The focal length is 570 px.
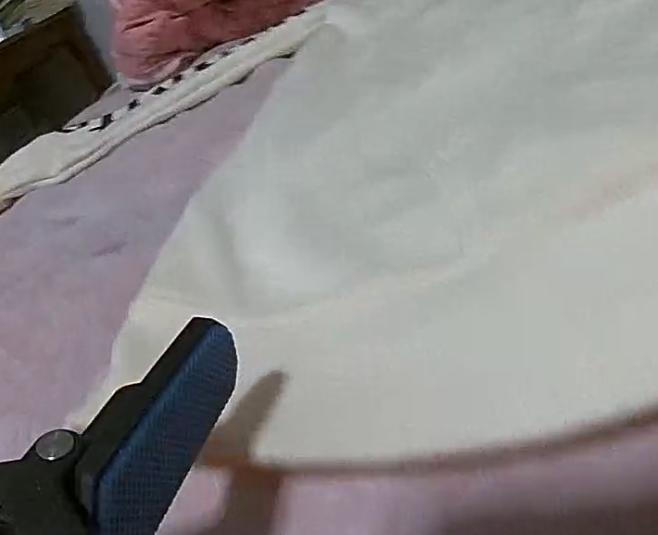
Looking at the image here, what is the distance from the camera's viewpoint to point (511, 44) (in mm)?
256

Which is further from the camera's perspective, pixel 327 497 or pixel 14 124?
pixel 14 124

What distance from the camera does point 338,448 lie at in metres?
0.119

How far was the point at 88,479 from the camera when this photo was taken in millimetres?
73

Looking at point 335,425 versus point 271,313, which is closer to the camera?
point 335,425

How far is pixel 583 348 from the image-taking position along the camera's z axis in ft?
0.333

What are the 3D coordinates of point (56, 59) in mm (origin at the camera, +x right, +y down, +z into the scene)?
(-826, -541, 1450)

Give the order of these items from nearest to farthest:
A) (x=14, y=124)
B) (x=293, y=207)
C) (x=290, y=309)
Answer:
(x=290, y=309) < (x=293, y=207) < (x=14, y=124)

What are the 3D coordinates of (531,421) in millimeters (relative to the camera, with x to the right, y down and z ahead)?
(36, 30, 100)

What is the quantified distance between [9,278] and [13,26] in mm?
1297

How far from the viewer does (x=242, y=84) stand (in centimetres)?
48.0

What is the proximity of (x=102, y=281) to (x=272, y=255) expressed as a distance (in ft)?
0.418

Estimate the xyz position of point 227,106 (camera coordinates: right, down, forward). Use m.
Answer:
(-0.083, -0.122, 0.433)

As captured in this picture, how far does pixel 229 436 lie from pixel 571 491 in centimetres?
7.9

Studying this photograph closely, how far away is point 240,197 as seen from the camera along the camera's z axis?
213 millimetres

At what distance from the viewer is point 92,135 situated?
58.4 cm

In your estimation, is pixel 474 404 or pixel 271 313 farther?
pixel 271 313

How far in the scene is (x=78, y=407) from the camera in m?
0.186

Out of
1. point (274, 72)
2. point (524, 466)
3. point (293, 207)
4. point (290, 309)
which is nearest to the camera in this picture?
point (524, 466)

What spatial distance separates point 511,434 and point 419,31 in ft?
1.001

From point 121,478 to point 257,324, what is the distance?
7.9 cm

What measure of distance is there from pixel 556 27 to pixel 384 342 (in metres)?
0.207

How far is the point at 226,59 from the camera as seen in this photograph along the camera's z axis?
505 mm
